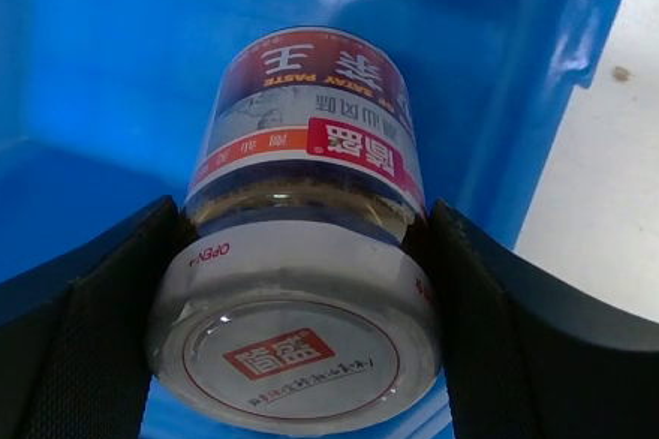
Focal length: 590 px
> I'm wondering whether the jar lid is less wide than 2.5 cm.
Nope.
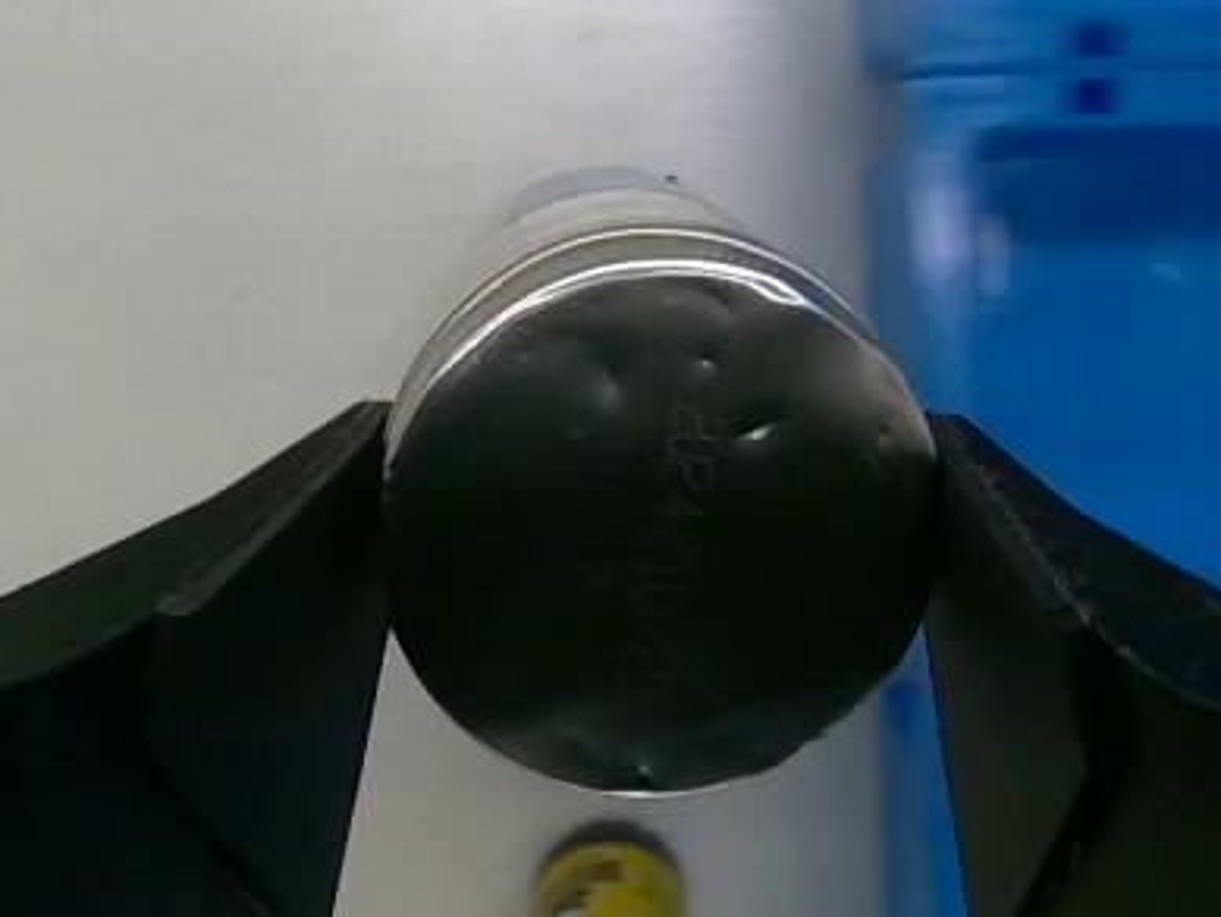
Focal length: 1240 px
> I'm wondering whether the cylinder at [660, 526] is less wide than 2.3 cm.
Nope.
